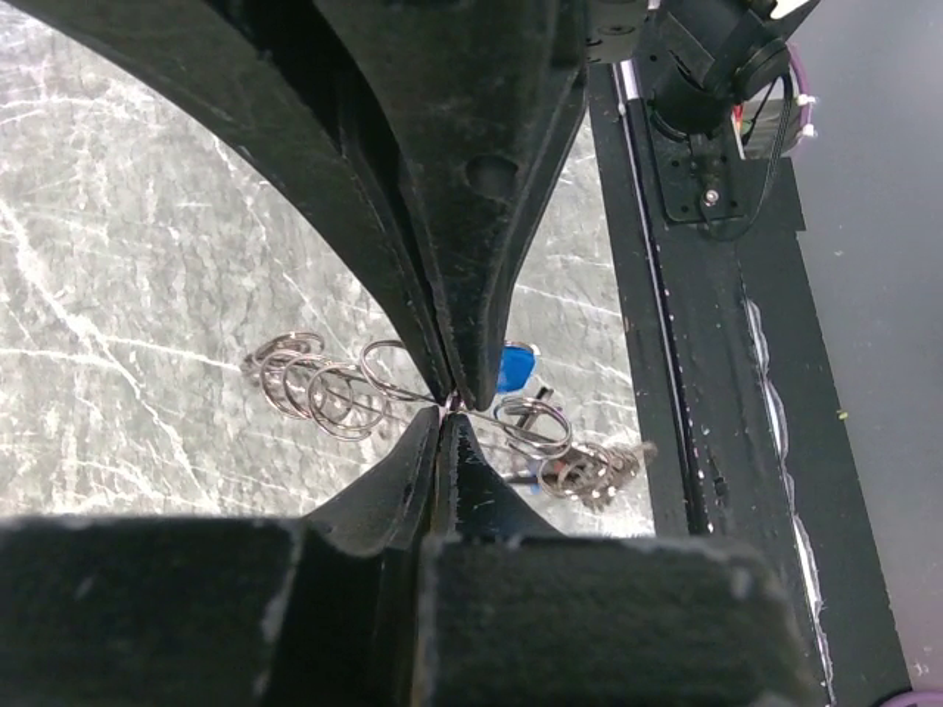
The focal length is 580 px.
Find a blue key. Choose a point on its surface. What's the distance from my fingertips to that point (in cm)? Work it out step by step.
Where the fingertips would meet: pixel (446, 425), depth ≈ 14.9 cm
Blue key: pixel (519, 360), depth ≈ 15.3 cm
Ahead = object depth − fingertip depth = 15.3 − 14.9 = 0.4 cm
Right of the fingertips ≈ 1.9 cm
Down from the fingertips ≈ -1.7 cm
Straight-line distance = √(ahead² + right² + down²) = √(0.4² + 1.9² + (-1.7)²) = 2.6 cm
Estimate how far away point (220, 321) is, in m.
0.456
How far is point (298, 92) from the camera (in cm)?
6.5
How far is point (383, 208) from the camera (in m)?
0.086
